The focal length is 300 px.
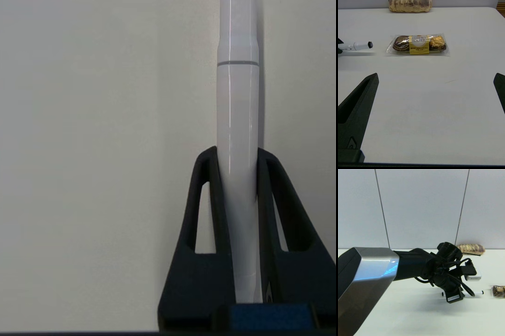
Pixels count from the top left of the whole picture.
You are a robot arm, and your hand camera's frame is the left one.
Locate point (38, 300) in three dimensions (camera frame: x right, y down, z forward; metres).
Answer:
(-0.067, 0.070, 0.169)

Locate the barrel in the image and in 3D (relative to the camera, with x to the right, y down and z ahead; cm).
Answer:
(237, 106), at (2.8, -2.4, 11.7)

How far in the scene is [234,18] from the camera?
11.7cm

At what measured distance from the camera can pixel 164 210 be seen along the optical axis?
147 millimetres

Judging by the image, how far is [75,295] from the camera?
0.16 m

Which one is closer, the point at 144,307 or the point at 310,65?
the point at 310,65

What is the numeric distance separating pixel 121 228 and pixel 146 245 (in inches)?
0.60

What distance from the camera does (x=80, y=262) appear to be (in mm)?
162

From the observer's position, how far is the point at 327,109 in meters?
0.12

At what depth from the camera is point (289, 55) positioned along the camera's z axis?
12.8 cm

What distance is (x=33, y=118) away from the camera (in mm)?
174

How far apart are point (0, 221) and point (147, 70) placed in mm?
115

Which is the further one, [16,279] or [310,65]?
[16,279]

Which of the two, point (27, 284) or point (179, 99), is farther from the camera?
point (27, 284)

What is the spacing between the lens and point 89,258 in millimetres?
160

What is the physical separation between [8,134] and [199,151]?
0.11m

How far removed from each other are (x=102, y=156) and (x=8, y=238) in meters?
0.07

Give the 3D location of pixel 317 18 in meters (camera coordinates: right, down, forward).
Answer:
(0.066, -0.067, 0.125)
